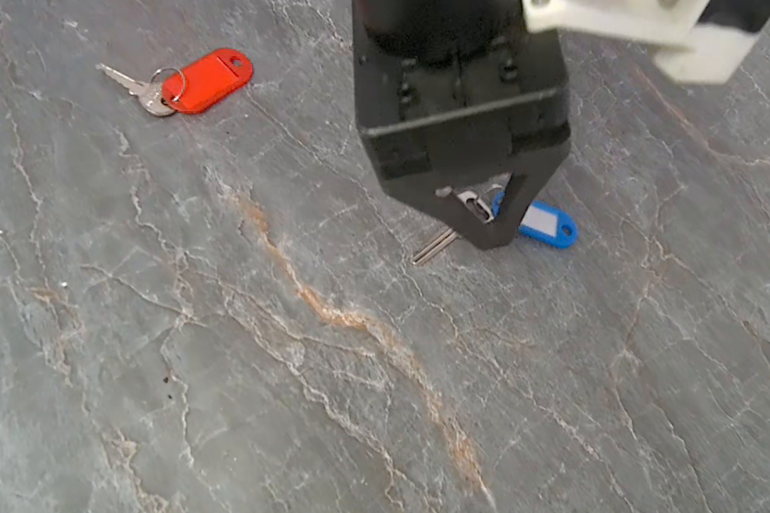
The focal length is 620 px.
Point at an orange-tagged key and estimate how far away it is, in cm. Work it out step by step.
Pixel: (222, 70)
Edge pixels: (166, 103), (248, 60)
Span in pixels = √((248 − 166)² + (103 − 60)²) = 93 px
Physical span ≈ 4.7 cm
Depth = focal length × physical span / span in pixels = 620 × 4.7 / 93 = 31.3 cm
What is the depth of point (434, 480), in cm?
25.7
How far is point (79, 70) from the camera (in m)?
0.293
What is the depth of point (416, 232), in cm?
30.7
